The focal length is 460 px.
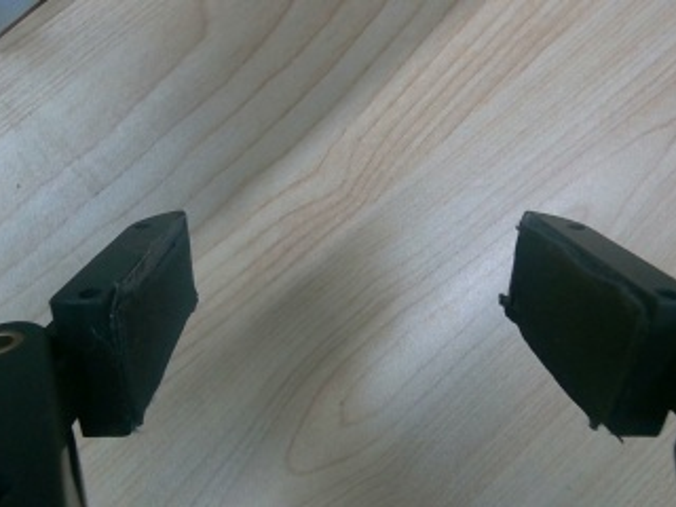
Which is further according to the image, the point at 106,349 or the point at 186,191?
the point at 186,191

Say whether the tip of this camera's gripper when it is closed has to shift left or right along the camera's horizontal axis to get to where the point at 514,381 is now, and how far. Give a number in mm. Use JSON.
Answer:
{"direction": "right", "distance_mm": 50}

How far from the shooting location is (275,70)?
140 millimetres

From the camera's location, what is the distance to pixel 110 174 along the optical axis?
131mm

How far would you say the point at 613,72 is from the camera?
15.6 cm

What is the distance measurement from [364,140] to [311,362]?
0.07 meters

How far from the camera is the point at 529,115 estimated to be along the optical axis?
151mm

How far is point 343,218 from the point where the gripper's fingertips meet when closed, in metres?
0.03

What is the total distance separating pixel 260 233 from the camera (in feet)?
0.45

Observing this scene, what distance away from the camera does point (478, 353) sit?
0.477 ft

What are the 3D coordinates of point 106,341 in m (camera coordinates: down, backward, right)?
(0.014, -0.070, -0.036)

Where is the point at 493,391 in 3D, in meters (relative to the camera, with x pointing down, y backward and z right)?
(0.044, -0.146, 0.049)

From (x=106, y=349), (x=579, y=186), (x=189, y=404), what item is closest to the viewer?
(x=106, y=349)

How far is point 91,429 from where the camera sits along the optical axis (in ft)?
0.25

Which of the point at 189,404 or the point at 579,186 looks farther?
the point at 579,186

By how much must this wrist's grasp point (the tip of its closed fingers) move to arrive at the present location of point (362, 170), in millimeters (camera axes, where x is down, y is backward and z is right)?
(-32, -29, 1)

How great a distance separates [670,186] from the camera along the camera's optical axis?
0.515 feet

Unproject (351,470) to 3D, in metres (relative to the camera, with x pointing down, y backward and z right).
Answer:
(0.066, -0.139, 0.004)

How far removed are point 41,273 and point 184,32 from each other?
0.08 metres

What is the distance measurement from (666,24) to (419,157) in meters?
0.10

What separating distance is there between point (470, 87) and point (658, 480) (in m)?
0.14

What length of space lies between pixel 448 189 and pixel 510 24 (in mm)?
59

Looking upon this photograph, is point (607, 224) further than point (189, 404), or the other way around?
point (607, 224)

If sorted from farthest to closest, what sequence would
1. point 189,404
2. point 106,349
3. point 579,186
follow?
point 579,186
point 189,404
point 106,349

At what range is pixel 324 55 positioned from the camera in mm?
142

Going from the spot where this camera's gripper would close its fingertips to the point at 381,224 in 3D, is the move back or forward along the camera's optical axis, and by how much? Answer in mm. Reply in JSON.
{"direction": "forward", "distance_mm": 30}

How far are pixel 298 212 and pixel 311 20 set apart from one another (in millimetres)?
61
